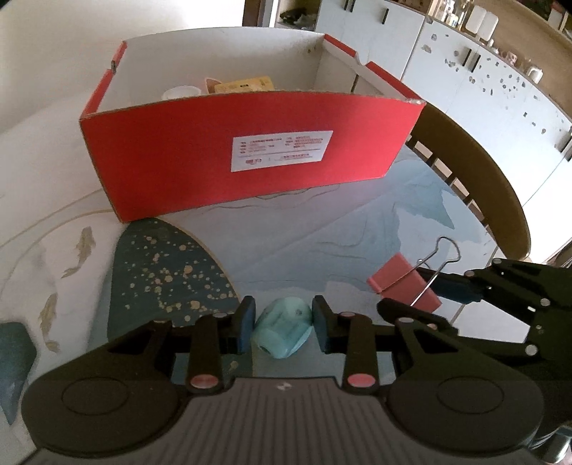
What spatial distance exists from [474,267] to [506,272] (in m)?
0.12

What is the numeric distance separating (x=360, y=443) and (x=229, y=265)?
6.65 inches

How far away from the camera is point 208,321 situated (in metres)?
0.10

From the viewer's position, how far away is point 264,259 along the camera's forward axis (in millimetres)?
205

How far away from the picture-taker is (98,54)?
64.7cm

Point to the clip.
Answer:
(404, 286)

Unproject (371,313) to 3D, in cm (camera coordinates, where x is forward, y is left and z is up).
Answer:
(19.2, -6.8, -5.8)

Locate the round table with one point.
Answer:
(322, 233)

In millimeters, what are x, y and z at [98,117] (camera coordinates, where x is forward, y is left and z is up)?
(113, 105, 69)

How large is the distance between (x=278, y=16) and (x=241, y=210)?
3001 millimetres

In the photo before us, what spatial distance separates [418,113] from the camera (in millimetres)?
204

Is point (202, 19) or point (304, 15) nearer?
point (202, 19)

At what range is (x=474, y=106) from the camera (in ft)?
3.95

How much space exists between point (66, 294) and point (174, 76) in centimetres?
28.4

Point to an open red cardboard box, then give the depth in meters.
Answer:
(250, 157), 0.192 meters

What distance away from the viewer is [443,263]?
23.1cm

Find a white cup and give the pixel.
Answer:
[181, 93]

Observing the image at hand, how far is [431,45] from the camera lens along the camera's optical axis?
3.971ft

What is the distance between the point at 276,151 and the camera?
0.642ft

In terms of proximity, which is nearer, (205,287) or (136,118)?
(136,118)

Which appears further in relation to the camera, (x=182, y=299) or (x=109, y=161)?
(x=182, y=299)
